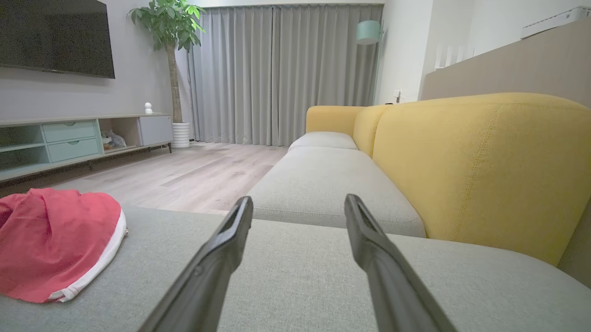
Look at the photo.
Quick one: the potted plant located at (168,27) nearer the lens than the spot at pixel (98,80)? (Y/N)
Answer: N
